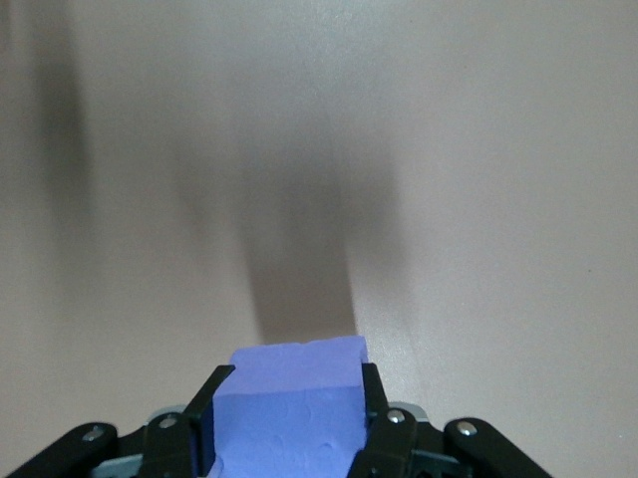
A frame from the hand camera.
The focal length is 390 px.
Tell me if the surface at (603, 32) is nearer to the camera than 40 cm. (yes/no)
Yes.
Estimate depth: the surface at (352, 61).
The surface at (352, 61) sits about 25.8 cm away.
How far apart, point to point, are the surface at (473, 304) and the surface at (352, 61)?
Roughly 18.1 cm.
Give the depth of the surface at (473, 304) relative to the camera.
It's about 25.2 cm away.
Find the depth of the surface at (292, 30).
Roughly 26.1 cm from the viewpoint.
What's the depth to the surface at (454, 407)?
25.1 cm, roughly.
